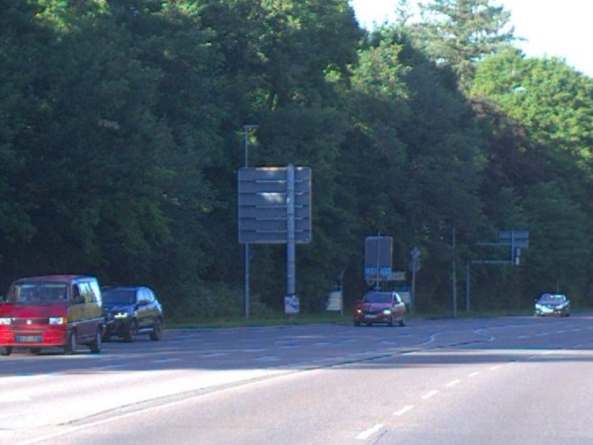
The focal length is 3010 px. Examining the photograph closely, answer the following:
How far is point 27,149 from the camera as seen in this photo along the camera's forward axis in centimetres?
7862

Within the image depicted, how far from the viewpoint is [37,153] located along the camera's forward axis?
78811 mm

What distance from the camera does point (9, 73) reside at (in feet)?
260

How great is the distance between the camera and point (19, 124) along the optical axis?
78.6 m
